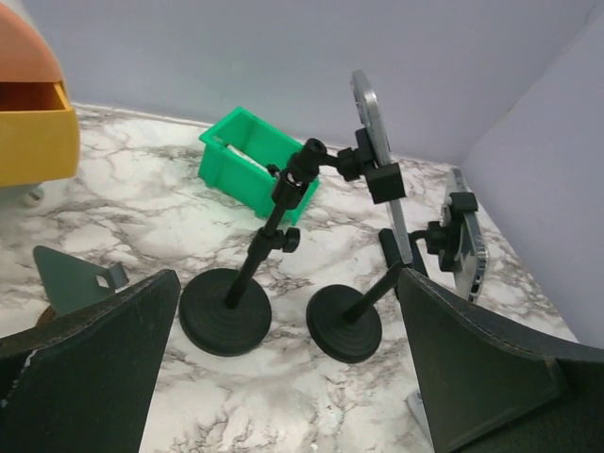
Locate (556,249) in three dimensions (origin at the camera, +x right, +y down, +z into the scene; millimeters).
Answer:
(543, 40, 792)

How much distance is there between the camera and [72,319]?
9.2cm

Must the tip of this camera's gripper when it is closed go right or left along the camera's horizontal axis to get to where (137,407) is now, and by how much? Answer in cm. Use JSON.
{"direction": "left", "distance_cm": 4.5}

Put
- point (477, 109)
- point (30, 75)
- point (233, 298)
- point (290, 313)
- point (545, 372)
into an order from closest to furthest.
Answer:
point (545, 372) → point (30, 75) → point (233, 298) → point (290, 313) → point (477, 109)

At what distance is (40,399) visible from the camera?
0.071 meters

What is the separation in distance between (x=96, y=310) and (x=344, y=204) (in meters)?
0.608

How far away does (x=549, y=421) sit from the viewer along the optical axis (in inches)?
2.45

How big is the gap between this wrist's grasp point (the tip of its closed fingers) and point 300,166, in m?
0.156

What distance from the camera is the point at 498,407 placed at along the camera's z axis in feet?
0.246

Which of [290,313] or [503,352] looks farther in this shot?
[290,313]

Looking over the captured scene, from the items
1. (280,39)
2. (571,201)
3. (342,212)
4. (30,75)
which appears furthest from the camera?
(571,201)

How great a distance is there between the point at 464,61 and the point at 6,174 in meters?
0.768

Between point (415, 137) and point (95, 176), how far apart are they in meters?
0.679

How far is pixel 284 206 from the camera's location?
32.1 cm

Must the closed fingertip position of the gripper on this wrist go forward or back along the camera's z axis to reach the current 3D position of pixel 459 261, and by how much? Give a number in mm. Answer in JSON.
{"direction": "forward", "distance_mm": 202}

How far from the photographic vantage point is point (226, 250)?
1.679ft

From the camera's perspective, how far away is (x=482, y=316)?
9.5cm

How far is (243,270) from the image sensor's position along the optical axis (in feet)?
1.275

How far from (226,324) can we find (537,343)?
385mm

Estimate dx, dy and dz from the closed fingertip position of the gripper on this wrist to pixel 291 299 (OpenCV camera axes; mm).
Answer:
(-12, 74, 355)

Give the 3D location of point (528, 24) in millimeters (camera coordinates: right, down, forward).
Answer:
(430, -398, 702)

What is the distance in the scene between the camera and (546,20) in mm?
708

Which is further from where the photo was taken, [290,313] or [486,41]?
[486,41]

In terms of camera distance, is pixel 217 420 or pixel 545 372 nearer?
pixel 545 372

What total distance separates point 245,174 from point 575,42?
2.489ft

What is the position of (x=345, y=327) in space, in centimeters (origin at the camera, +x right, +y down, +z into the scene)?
(5.4, 12.8, 49.0)

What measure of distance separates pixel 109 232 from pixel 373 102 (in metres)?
0.374
